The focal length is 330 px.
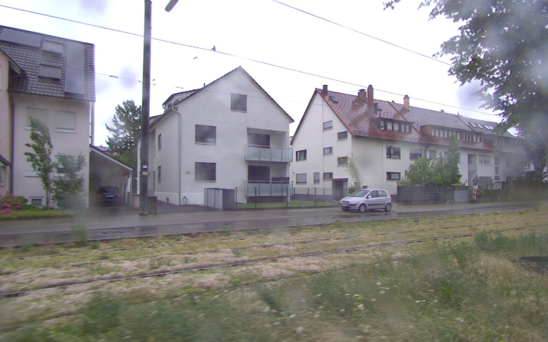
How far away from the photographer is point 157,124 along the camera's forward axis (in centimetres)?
3017

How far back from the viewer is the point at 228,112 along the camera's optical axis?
2650 centimetres

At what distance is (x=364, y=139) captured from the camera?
33.8 meters

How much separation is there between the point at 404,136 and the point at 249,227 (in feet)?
98.6

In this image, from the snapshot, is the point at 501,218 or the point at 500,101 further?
the point at 501,218

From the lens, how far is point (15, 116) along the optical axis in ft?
62.1

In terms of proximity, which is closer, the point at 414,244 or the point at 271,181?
the point at 414,244

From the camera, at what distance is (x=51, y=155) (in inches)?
779

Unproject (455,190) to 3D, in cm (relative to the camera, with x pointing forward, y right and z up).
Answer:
(3346, 1846, -190)

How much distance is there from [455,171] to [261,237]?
3108 centimetres

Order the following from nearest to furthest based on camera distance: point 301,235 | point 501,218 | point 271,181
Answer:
point 301,235 → point 501,218 → point 271,181

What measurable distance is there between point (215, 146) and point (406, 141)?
22706mm

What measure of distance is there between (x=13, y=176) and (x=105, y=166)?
7.95m

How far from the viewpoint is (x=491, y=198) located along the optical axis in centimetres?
3636

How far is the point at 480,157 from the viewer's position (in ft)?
148

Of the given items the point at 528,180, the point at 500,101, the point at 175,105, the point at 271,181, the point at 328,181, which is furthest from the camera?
the point at 528,180

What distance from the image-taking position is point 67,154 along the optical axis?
19.0m

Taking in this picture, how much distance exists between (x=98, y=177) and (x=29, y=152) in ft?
34.6

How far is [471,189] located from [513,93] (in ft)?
109

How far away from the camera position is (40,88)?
19.3 metres

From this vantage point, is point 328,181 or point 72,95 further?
point 328,181

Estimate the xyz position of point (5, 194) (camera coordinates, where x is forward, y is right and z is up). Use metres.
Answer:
(15.95, -13.28, -1.11)

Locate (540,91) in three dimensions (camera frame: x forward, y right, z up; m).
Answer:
(4.87, 3.91, 1.11)
